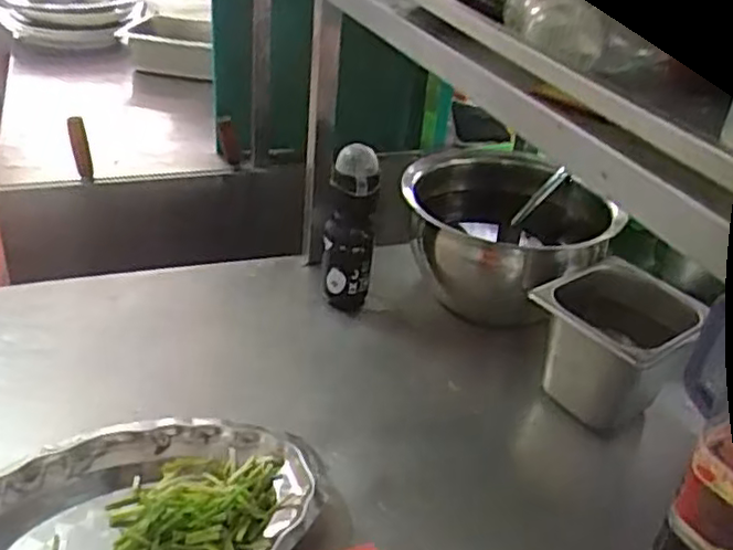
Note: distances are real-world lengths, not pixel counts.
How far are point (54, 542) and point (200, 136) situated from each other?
4.141 feet

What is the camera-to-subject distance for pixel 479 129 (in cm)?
156.3

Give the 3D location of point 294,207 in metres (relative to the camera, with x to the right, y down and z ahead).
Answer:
(-0.142, -0.133, 1.430)

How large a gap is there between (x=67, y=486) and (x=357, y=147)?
1.710 ft

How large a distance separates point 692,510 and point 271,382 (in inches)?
19.26

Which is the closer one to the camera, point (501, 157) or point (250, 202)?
point (501, 157)

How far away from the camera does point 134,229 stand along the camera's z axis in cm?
143.6

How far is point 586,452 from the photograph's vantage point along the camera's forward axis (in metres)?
0.870

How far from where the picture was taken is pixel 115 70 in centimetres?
194.2

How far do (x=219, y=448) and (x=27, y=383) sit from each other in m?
0.289

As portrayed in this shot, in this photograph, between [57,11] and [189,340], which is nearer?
[189,340]

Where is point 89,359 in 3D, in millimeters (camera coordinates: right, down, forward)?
(-350, 107, 924)

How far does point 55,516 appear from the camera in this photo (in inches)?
27.87

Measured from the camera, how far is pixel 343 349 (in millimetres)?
943

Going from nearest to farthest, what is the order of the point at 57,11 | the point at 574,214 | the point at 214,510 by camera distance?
the point at 214,510
the point at 574,214
the point at 57,11

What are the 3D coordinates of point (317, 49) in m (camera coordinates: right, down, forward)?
(-0.069, -0.319, 1.031)

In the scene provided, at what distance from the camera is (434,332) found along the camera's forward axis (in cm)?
109.6

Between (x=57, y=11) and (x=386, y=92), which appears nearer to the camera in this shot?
(x=386, y=92)

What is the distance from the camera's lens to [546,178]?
1.116 m

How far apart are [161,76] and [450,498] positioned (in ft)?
4.961

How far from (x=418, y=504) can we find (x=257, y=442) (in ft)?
0.586

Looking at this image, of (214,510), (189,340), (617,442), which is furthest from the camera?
(189,340)

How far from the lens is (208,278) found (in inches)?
42.84
